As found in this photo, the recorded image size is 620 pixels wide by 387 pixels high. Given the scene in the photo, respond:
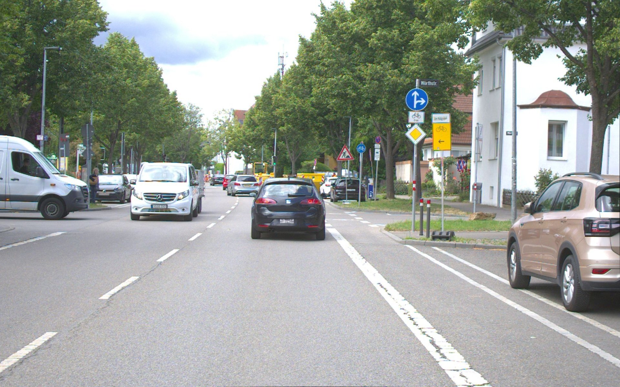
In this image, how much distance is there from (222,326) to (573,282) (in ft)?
14.0

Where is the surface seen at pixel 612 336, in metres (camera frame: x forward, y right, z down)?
(10.68, 2.94, 1.41)

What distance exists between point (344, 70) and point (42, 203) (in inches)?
715

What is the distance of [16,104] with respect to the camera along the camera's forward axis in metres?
42.3

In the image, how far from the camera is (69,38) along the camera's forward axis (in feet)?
138

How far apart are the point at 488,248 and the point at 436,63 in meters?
24.6

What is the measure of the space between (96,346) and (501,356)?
11.6ft

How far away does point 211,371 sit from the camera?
844 cm

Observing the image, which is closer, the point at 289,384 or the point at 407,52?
the point at 289,384

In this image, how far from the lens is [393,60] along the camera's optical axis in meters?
48.1

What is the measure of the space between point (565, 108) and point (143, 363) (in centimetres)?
4164

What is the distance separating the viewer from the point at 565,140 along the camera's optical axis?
160 feet

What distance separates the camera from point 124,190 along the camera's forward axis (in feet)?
176

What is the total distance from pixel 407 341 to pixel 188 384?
9.40 ft

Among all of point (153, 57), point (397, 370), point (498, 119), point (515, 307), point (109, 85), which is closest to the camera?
point (397, 370)

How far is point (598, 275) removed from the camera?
38.5ft

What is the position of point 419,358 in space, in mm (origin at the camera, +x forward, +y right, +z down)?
(9247, 933, 1400)

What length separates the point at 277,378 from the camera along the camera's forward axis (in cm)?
823

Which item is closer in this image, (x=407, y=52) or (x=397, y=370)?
(x=397, y=370)

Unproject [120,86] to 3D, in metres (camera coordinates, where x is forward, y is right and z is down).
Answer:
(43.00, -7.27, -3.98)

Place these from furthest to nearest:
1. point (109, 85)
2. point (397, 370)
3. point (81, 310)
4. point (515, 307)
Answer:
point (109, 85) > point (515, 307) > point (81, 310) > point (397, 370)

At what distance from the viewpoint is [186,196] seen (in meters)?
35.2

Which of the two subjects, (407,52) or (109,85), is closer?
(109,85)
